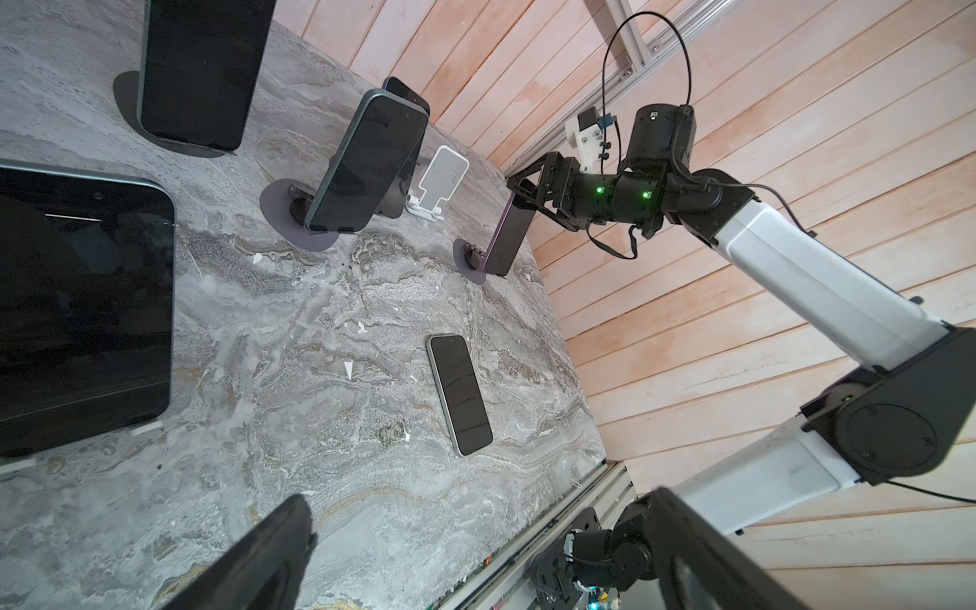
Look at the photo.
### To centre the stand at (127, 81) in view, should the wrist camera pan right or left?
Left.

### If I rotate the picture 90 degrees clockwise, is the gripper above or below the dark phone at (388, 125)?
Below.

